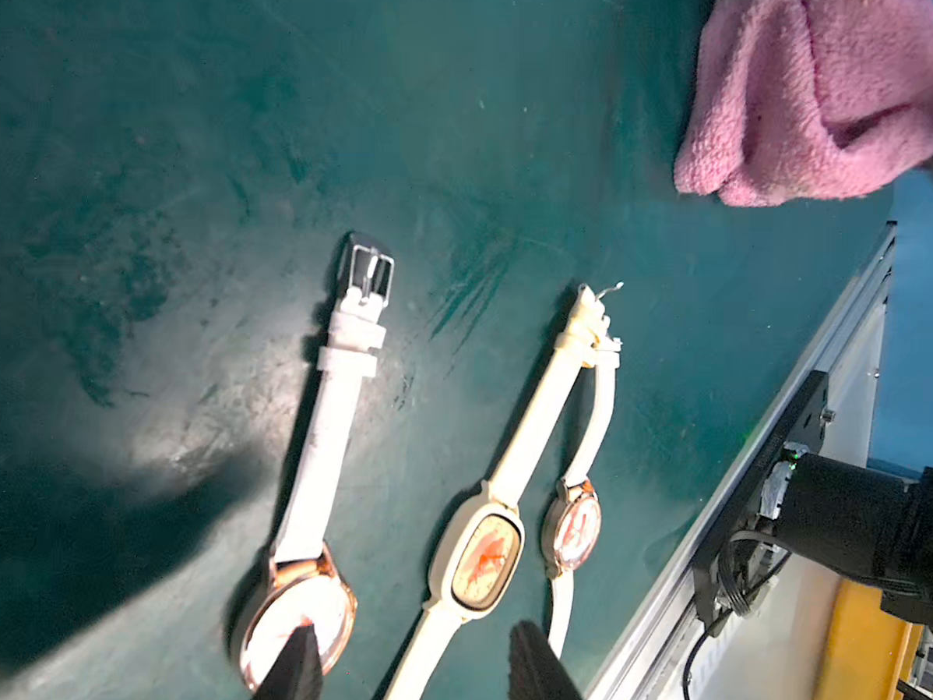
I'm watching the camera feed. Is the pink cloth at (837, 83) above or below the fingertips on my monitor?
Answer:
Above.
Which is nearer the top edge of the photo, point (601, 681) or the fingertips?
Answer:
The fingertips.
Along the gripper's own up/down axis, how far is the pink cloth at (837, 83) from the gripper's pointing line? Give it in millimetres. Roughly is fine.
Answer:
Up 80 millimeters.
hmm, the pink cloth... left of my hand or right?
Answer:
Right.
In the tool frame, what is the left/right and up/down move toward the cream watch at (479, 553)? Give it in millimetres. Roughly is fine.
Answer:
Right 20 millimeters and down 41 millimeters.
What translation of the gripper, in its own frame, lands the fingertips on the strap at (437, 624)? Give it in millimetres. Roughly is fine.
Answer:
Right 7 millimeters, down 58 millimeters and forward 44 millimeters.
